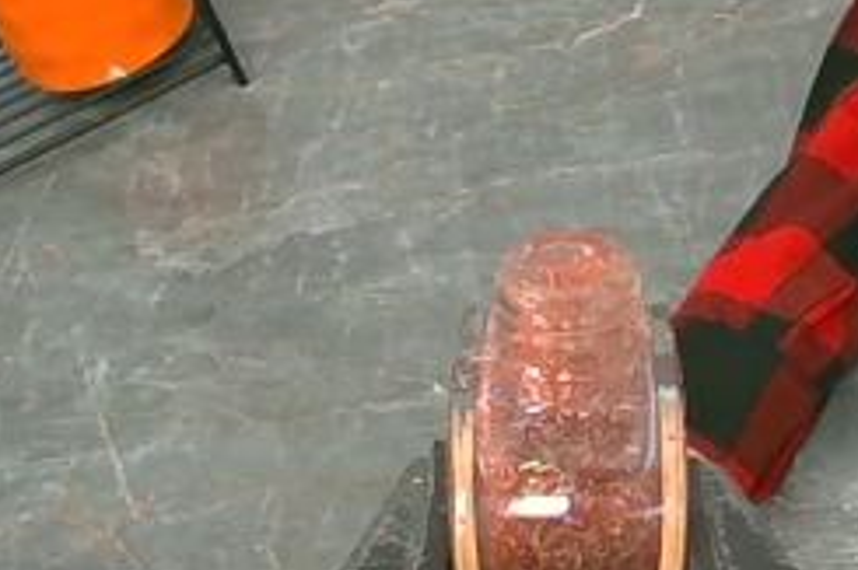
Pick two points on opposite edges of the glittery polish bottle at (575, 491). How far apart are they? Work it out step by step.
True size ≈ 1.8 cm
Endpoints: (457, 491), (681, 491)
Size in the image = 681 − 457 = 224 px
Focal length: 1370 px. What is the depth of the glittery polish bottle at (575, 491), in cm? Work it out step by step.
Distance from the camera = focal length × true size ÷ size in the image = 1370 × 1.8 ÷ 224 = 11.0 cm
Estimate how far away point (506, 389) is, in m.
0.113
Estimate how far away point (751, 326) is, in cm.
42.5
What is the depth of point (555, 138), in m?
0.581
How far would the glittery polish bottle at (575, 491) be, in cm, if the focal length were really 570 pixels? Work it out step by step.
Distance from the camera = focal length × true size ÷ size in the image = 570 × 1.8 ÷ 224 = 4.6 cm
